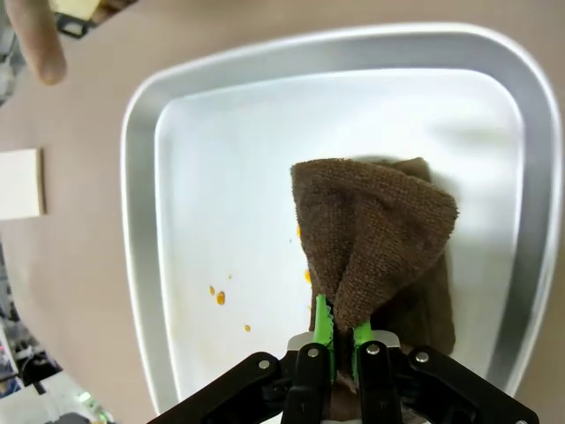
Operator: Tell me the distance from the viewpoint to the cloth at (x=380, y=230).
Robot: 4.6 in.
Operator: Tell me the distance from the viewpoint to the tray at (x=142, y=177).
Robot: 9.9 in.
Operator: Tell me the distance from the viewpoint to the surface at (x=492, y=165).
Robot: 5.4 in.
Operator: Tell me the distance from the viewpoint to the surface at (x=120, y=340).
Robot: 13.3 in.
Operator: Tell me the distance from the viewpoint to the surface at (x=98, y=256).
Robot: 13.0 in.
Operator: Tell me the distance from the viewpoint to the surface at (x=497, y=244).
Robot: 5.6 in.
